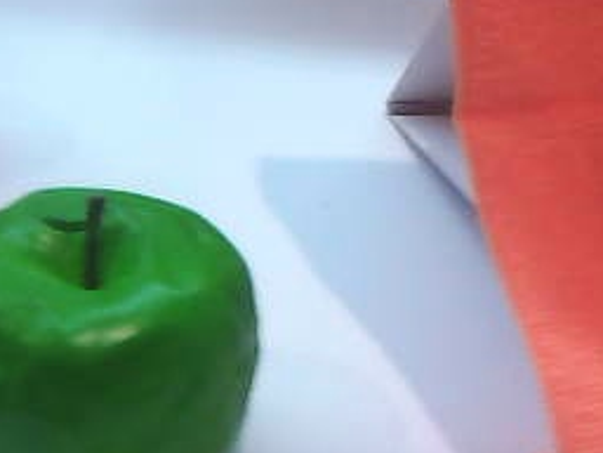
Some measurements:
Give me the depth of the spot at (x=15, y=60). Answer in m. 0.485 m.
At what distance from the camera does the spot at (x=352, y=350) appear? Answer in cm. 34.3 cm.
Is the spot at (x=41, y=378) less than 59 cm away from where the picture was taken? Yes.
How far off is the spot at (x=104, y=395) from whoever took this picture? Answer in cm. 23.9 cm.
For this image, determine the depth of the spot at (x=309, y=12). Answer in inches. 22.4 in.
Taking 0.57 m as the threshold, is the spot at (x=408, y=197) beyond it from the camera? No.
